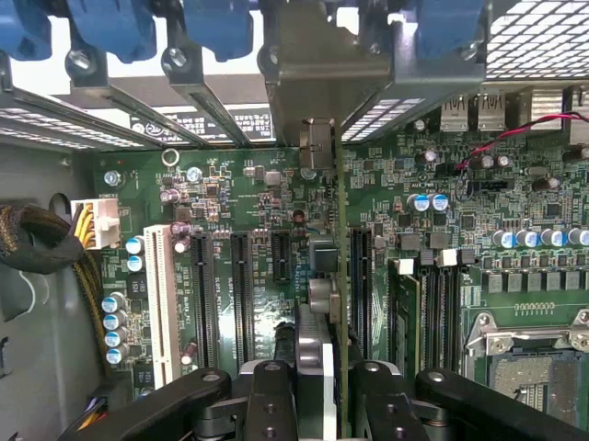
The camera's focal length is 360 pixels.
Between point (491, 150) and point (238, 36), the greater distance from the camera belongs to point (491, 150).
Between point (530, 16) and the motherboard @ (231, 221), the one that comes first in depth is point (530, 16).
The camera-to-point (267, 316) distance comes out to 19 cm.
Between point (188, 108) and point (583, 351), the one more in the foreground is point (188, 108).
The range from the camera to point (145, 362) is 19 cm.
